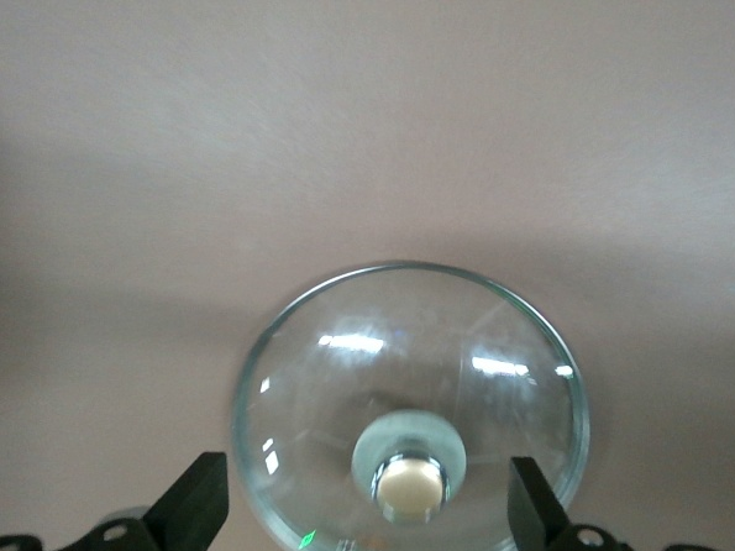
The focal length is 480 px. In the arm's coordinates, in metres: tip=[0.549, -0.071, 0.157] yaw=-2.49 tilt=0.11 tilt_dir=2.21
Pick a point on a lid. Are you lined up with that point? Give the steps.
Lid: pixel (407, 357)
Where the gripper would land: (383, 351)
Error right in the image: about 0.016 m
Error up in the image: about -0.004 m
Image right, in the arm's axes = (cos(yaw), sin(yaw)) = (cos(-2.49), sin(-2.49)) = (-0.795, -0.606)
Image up, in the arm's axes = (-sin(yaw), cos(yaw)) = (0.606, -0.795)
Move = error right * image right + error up * image up = 0.016 * (-0.795, -0.606) + (-0.004) * (0.606, -0.795) = (-0.015, -0.007) m
Target = tip + move = (0.549, -0.071) + (-0.015, -0.007) = (0.534, -0.078) m
Distance to move = sqrt((-0.015)^2 + (-0.007)^2) = 0.017 m
Lined up (within 0.02 m)? 0.017 < 0.02, so yes
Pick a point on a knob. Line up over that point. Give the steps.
Knob: pixel (409, 484)
Where the gripper would land: (383, 351)
Error right in the image: about 0.016 m
Error up in the image: about -0.064 m
Image right, in the arm's axes = (cos(yaw), sin(yaw)) = (cos(-2.49), sin(-2.49)) = (-0.795, -0.606)
Image up, in the arm's axes = (-sin(yaw), cos(yaw)) = (0.606, -0.795)
Move = error right * image right + error up * image up = 0.016 * (-0.795, -0.606) + (-0.064) * (0.606, -0.795) = (-0.052, 0.041) m
Target = tip + move = (0.549, -0.071) + (-0.052, 0.041) = (0.497, -0.030) m
Distance to move = sqrt((-0.052)^2 + 0.041^2) = 0.066 m
Lined up to begin with (within 0.02 m)? 0.066 >= 0.02, so no
